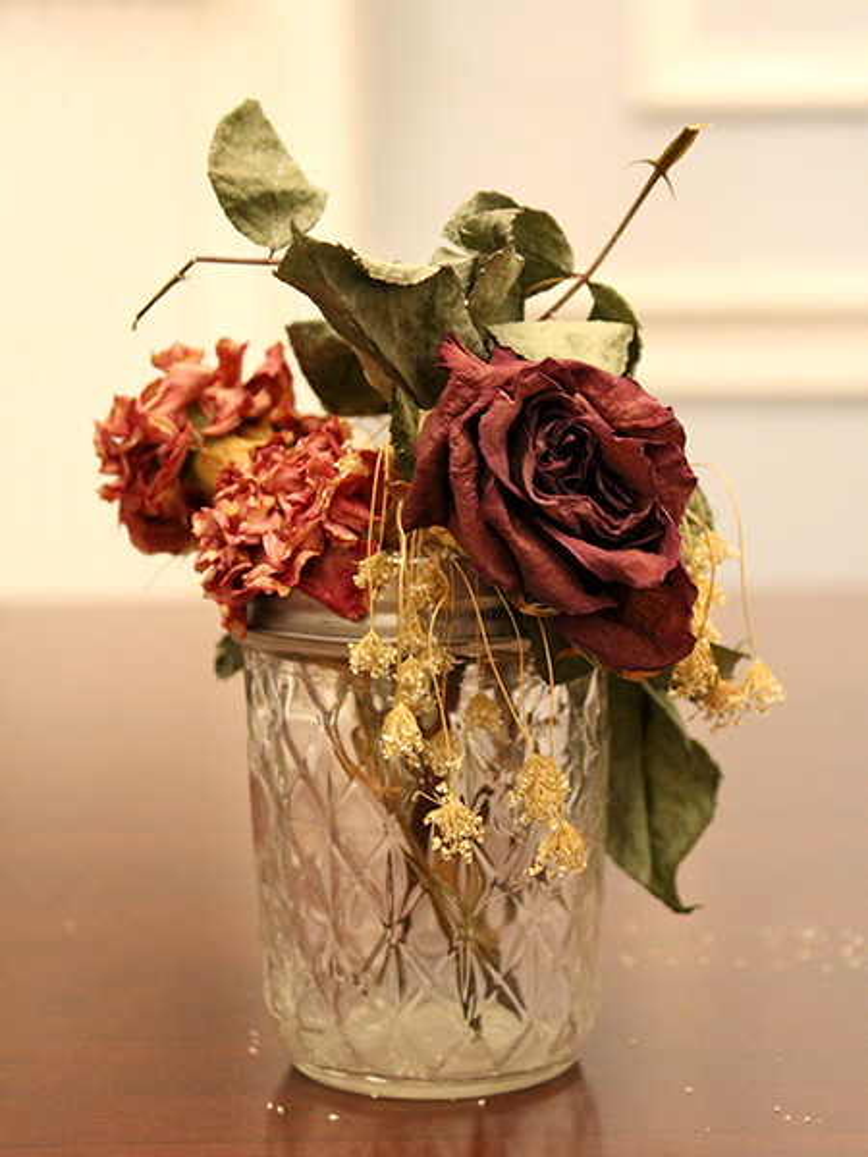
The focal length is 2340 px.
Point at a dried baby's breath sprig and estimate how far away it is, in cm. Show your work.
Pixel: (701, 658)
Opposite edges: (703, 463), (728, 722)
Size in pixels = √((728 − 703)² + (722 − 463)²) = 260 px
True size ≈ 5.1 cm
Distance from the camera = focal length × true size ÷ size in pixels = 2340 × 5.1 ÷ 260 = 45.9 cm
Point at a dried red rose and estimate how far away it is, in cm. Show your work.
Pixel: (566, 500)
Opposite edges: (442, 346), (689, 650)
Size in pixels = √((689 − 442)² + (650 − 346)²) = 392 px
True size ≈ 6.8 cm
Distance from the camera = focal length × true size ÷ size in pixels = 2340 × 6.8 ÷ 392 = 40.6 cm
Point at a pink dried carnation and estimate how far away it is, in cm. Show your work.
Pixel: (290, 525)
Opposite edges: (220, 612), (363, 450)
Size in pixels = √((363 − 220)² + (612 − 450)²) = 216 px
True size ≈ 4.1 cm
Distance from the camera = focal length × true size ÷ size in pixels = 2340 × 4.1 ÷ 216 = 44.4 cm
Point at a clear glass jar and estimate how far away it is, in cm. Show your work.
Pixel: (384, 882)
Opposite edges: (350, 623), (477, 1094)
Size in pixels = √((477 − 350)² + (1094 − 623)²) = 488 px
True size ≈ 9.5 cm
Distance from the camera = focal length × true size ÷ size in pixels = 2340 × 9.5 ÷ 488 = 45.6 cm
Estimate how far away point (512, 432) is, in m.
0.41
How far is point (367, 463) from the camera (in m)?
0.44
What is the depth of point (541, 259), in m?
0.47
